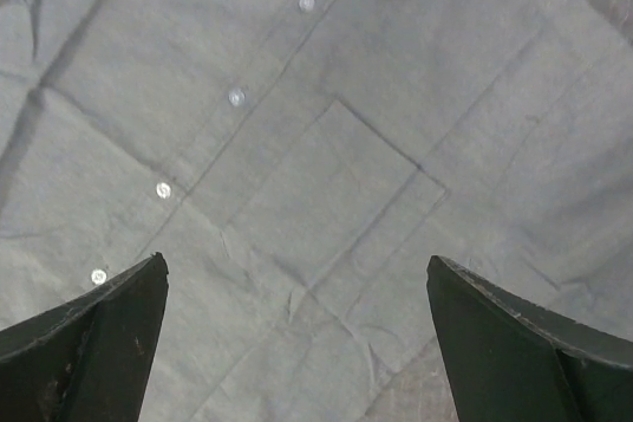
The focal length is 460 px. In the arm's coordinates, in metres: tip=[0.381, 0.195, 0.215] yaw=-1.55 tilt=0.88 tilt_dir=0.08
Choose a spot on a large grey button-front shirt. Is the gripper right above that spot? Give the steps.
Large grey button-front shirt: at (156, 101)
Going straight down, the gripper lands at: (320, 233)
Offset right in the image ~ -0.125 m
Offset up in the image ~ 0.103 m
Image right, in the arm's axes = (cos(yaw), sin(yaw)) = (cos(-1.55), sin(-1.55)) = (0.021, -1.000)
Image up, in the arm's axes = (-sin(yaw), cos(yaw)) = (1.000, 0.021)
Move = offset right * image right + offset up * image up = -0.125 * (0.021, -1.000) + 0.103 * (1.000, 0.021) = (0.100, 0.127) m
New position = tip + move = (0.381, 0.195) + (0.100, 0.127) = (0.481, 0.322) m
Length of the move = sqrt(0.100**2 + 0.127**2) = 0.162 m
Lined up (within 0.02 m)? 0.162 >= 0.02, so no
